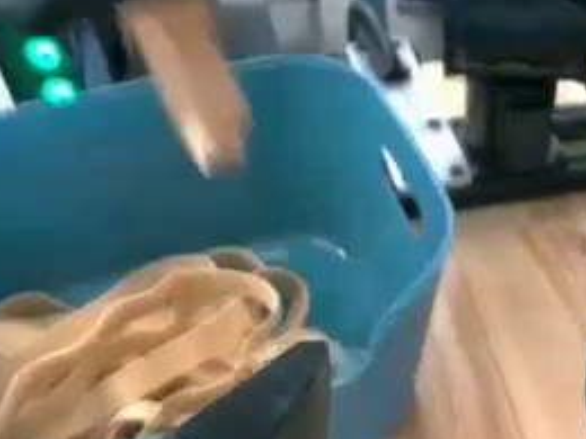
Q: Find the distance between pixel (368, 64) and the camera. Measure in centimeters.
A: 57.0 centimeters
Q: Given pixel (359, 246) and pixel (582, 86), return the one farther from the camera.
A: Pixel (582, 86)
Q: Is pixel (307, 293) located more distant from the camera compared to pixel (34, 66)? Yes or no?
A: No
